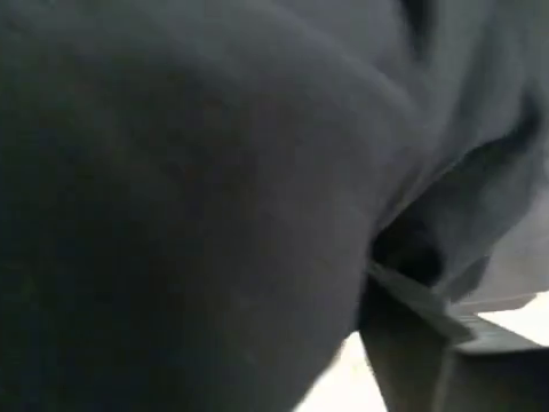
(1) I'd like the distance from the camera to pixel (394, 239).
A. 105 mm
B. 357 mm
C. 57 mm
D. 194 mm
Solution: A.
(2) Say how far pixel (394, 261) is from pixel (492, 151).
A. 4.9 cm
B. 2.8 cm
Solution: A.
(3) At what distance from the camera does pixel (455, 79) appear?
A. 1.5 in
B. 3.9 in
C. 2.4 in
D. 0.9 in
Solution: B.
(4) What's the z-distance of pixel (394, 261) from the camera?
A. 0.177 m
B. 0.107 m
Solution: B.
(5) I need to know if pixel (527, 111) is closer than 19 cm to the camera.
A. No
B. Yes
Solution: B.
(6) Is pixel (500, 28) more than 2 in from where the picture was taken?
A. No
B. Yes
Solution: B.
